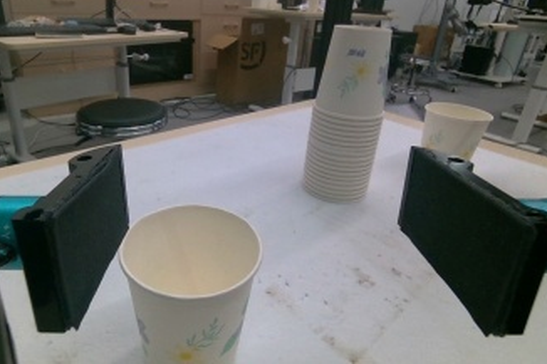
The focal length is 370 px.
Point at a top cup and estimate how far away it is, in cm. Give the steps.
Pixel: (353, 79)
Edge pixels: (348, 115), (359, 26)
Span in the image = sqrt((359 - 348)^2 + (115 - 26)^2) = 90 px
Actual span: about 8.0 cm
Distance = focal length * actual span / span in the image = 370 * 8.0 / 90 = 32.9 cm
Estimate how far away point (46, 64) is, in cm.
200.9
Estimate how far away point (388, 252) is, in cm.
31.4
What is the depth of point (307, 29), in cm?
236.6
